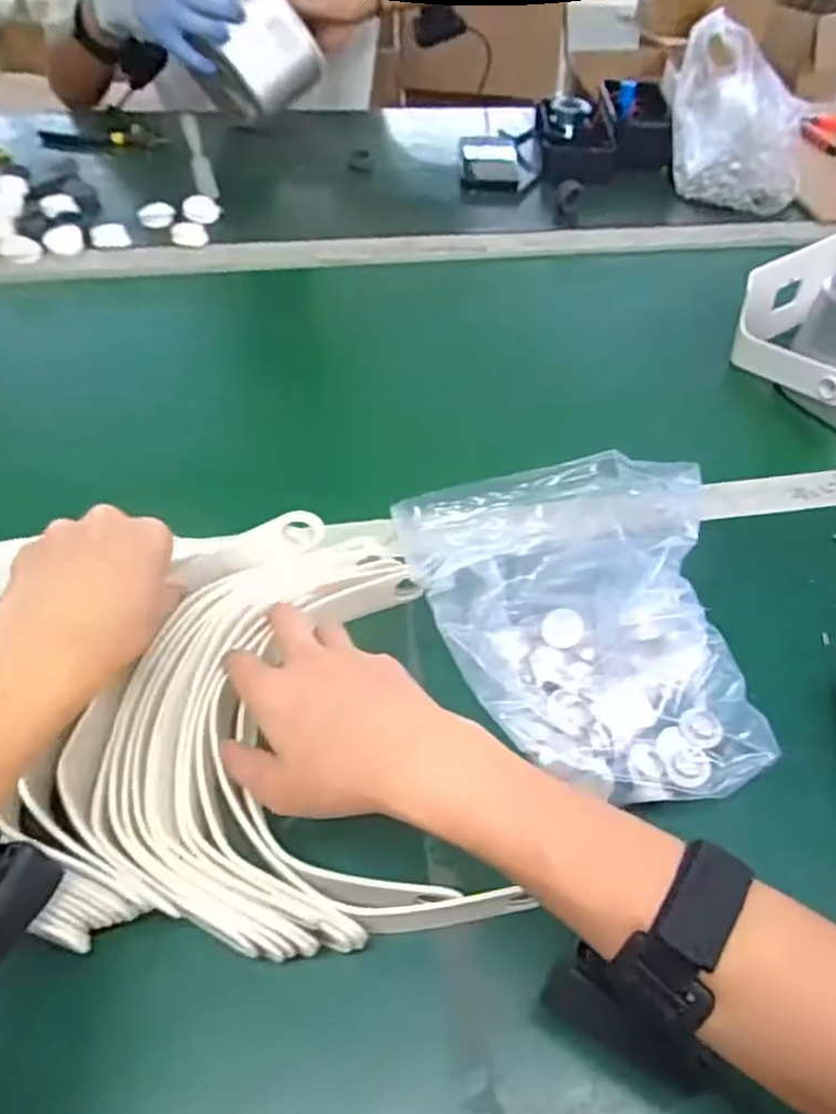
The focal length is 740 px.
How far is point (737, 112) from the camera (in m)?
0.86
